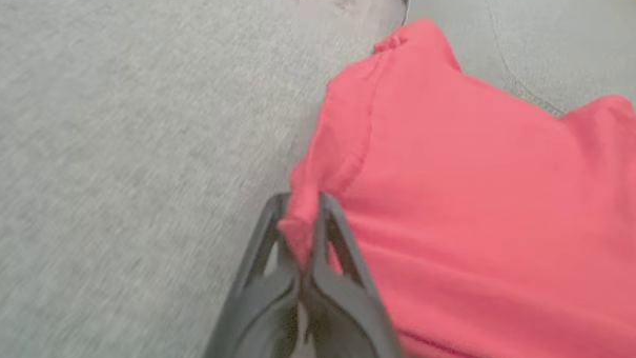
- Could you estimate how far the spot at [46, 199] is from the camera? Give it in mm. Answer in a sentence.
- From where the picture was taken, the spot at [46, 199] is about 140 millimeters away.
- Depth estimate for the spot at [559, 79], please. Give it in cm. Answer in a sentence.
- The depth of the spot at [559, 79] is 55.0 centimeters.
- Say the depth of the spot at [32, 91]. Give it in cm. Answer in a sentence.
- The spot at [32, 91] lies at roughly 16.8 centimeters from the camera.
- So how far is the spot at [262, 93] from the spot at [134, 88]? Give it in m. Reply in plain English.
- Straight-line distance, the spot at [262, 93] to the spot at [134, 88]: 0.055 meters.
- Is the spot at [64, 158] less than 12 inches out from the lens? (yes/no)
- Yes.
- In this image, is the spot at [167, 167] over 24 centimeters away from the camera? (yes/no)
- No.
